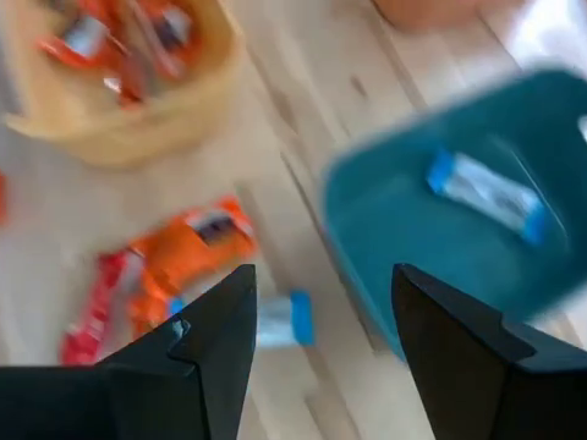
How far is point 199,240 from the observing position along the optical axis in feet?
0.873

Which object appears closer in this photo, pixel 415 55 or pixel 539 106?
pixel 539 106

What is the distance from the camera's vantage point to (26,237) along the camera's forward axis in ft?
0.915

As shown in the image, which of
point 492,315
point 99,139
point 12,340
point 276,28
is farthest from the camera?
point 276,28

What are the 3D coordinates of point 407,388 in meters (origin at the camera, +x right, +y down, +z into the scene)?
(0.078, 0.115, 0.271)

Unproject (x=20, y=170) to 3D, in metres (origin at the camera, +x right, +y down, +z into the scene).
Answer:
(-0.201, -0.036, 0.291)

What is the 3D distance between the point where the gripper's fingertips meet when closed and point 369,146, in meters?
0.137

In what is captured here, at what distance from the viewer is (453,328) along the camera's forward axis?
7.5 cm

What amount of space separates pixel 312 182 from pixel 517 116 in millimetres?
161

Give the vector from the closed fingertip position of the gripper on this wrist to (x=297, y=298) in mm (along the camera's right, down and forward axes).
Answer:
(-9, 35, 160)

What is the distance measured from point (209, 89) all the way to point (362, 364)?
0.205m

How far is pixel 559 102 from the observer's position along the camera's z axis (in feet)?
0.876

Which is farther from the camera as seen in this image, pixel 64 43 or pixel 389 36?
pixel 389 36

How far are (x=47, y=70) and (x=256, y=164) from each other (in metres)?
0.175

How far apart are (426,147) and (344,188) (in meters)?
0.068

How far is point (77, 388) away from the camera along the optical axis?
0.033m

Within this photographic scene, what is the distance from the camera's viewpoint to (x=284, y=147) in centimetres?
31.0

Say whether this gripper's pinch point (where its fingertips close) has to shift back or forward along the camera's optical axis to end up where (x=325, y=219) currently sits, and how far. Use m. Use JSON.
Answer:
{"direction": "forward", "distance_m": 0.108}

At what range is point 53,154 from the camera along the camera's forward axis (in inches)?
11.65

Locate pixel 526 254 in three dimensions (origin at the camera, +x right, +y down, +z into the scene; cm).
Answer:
(17.5, 2.6, 29.4)

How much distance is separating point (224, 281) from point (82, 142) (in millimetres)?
187

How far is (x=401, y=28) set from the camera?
346 mm

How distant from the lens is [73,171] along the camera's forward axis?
294mm

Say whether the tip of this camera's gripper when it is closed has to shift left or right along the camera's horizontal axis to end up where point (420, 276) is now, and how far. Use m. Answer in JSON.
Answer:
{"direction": "right", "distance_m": 0.019}

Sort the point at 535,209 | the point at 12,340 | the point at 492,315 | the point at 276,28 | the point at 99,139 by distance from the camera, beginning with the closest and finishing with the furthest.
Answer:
the point at 492,315 < the point at 99,139 < the point at 12,340 < the point at 535,209 < the point at 276,28

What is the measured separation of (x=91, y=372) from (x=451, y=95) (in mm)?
356

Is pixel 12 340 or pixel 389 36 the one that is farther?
pixel 389 36
